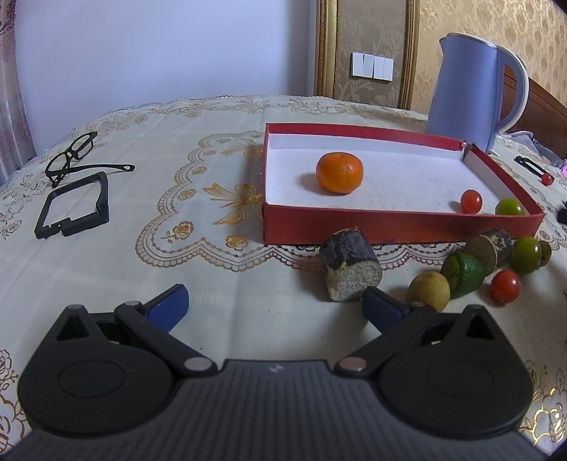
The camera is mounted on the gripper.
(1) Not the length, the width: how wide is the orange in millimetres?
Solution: 45 mm
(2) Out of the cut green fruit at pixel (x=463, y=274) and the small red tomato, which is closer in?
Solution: the cut green fruit
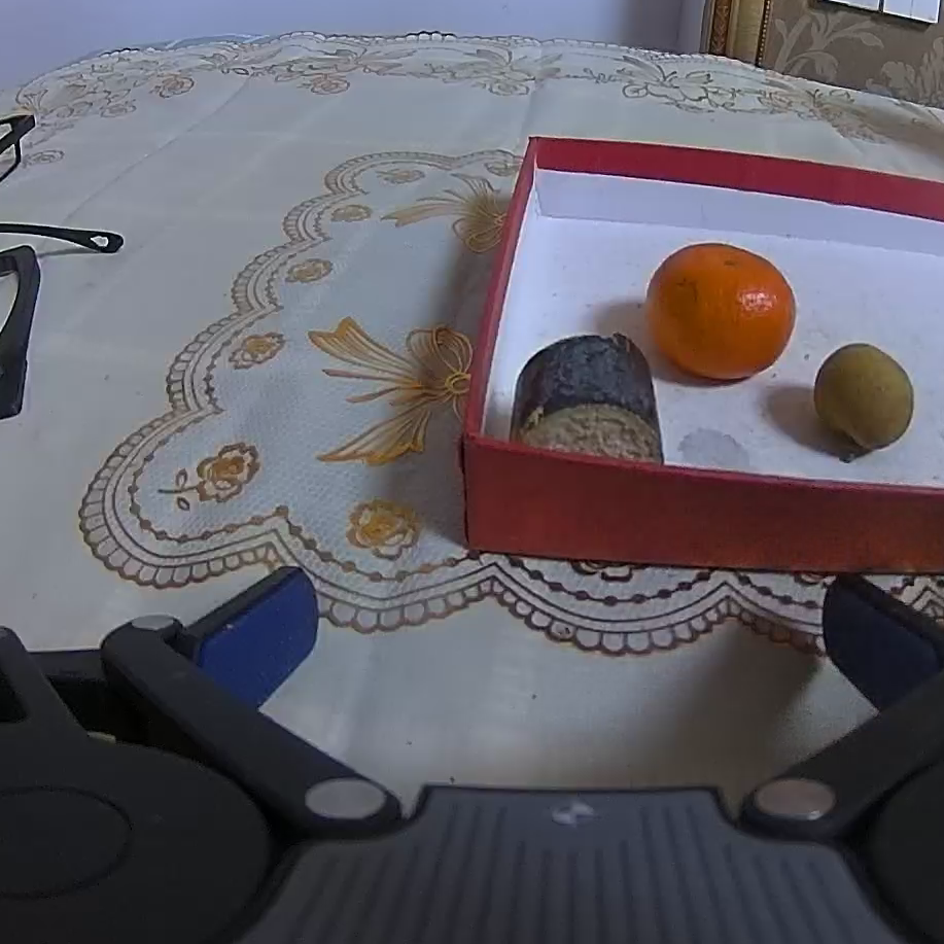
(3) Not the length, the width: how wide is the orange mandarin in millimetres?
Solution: 44 mm
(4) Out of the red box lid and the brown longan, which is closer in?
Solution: the red box lid
